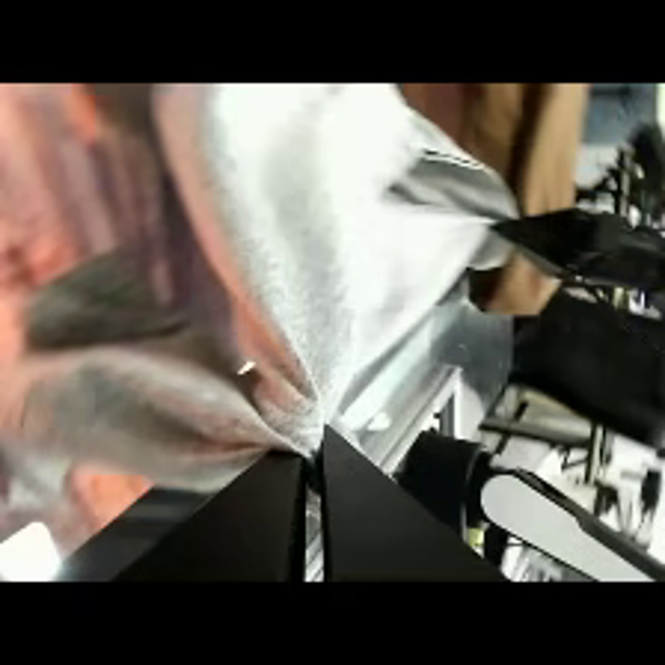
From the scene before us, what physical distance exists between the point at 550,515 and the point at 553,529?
14 mm

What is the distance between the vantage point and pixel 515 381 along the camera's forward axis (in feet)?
6.55

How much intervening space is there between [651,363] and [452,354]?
1.01 m

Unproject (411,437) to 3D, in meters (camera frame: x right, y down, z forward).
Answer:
(0.111, 0.104, 0.786)

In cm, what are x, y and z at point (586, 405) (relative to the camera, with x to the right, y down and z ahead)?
(73.4, 16.4, 189.2)

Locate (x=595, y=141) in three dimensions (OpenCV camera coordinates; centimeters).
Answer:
(88.3, -62.8, 220.6)

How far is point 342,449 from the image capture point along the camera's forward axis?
0.15 meters

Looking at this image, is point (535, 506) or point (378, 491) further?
point (535, 506)

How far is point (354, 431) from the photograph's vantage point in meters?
0.69

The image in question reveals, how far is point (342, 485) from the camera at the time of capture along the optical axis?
5.25 inches

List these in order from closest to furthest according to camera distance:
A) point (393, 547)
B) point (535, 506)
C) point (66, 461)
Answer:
1. point (393, 547)
2. point (66, 461)
3. point (535, 506)

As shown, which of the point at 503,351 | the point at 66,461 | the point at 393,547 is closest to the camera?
the point at 393,547

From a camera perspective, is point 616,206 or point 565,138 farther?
point 616,206

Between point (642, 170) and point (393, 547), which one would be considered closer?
point (393, 547)

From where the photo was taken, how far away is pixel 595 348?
1.79m

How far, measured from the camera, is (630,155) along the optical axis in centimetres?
241.3

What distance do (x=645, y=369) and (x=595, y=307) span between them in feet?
0.64

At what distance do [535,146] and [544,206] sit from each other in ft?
0.32

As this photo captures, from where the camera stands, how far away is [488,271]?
916 millimetres

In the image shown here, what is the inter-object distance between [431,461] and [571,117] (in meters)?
0.45

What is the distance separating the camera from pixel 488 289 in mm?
923

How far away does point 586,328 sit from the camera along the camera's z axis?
177.9 cm

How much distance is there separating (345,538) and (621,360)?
1816mm
